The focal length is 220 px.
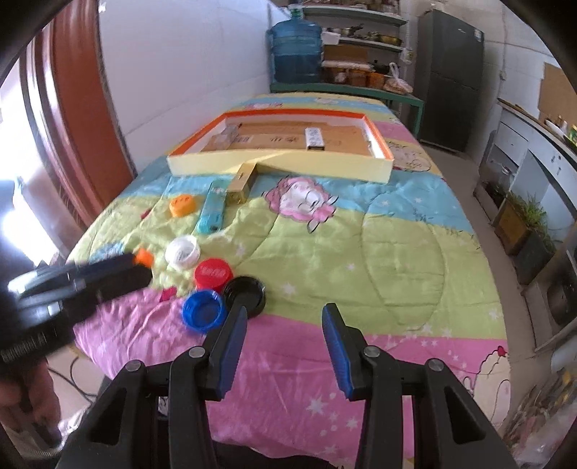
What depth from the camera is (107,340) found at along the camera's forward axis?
0.125 meters

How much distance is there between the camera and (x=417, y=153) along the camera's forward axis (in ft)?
1.034

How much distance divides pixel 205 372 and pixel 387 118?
0.651 metres

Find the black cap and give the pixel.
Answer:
(247, 288)

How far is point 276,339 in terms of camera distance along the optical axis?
134 millimetres

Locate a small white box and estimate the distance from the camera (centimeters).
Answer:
(315, 139), 30.5 centimeters

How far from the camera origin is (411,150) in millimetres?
323

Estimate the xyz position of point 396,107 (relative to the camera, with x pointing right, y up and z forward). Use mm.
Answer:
(1084, 1427, 1635)

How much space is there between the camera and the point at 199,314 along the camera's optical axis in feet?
0.470

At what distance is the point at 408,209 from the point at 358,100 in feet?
2.178

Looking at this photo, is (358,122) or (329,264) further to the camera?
(358,122)

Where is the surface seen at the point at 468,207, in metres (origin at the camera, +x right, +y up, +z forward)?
(1.168, 0.287, 1.041)

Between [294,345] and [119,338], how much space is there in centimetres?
13.7

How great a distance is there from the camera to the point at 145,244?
0.197 m

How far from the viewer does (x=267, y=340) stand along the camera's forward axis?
13.4 centimetres

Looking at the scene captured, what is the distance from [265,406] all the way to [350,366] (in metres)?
0.067

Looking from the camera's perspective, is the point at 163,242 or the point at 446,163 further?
the point at 446,163

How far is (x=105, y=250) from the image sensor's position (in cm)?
19.4

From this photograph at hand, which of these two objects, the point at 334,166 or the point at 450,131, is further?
the point at 450,131
